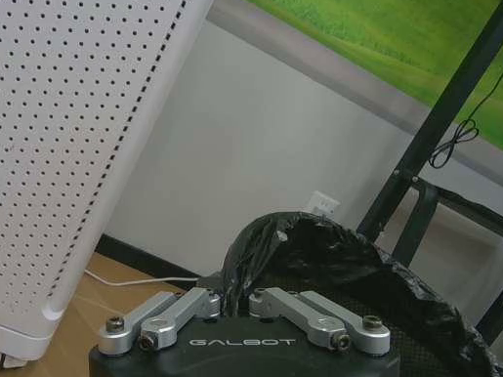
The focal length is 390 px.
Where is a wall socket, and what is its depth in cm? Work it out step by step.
Position in the image: (322, 205)
Edge pixels: (310, 201), (333, 212)
Span in the image = √((333 - 310)² + (212 - 201)²) = 25 px
True span ≈ 7.6 cm
Depth = focal length × true span / span in the image = 390 × 7.6 / 25 = 118.6 cm
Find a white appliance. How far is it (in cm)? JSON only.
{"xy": [38, 62], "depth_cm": 46.2}
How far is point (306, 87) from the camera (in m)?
1.012
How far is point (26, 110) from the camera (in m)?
0.475
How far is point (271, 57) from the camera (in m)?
0.985
